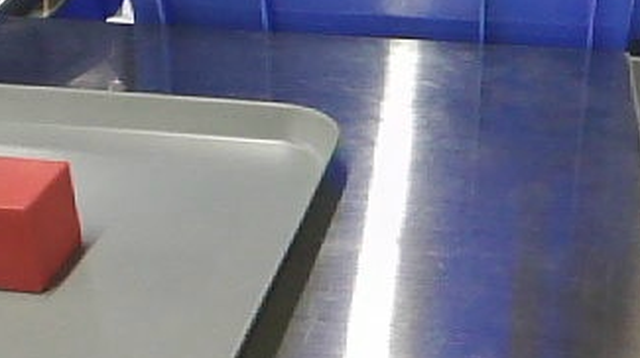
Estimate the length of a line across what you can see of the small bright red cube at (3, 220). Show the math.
Real size: about 4.7 cm
Opposite edges: (3, 156), (3, 288)
Size in the image = 288 - 156 = 132 px
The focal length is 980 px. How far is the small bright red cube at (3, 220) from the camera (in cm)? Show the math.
Depth = focal length * real size / size in the image = 980 * 4.7 / 132 = 34.9 cm
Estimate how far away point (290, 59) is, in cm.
54.2
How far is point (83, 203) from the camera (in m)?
0.394
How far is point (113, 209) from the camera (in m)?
0.391
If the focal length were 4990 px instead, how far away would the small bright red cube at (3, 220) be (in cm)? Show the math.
Depth = focal length * real size / size in the image = 4990 * 4.7 / 132 = 177.7 cm
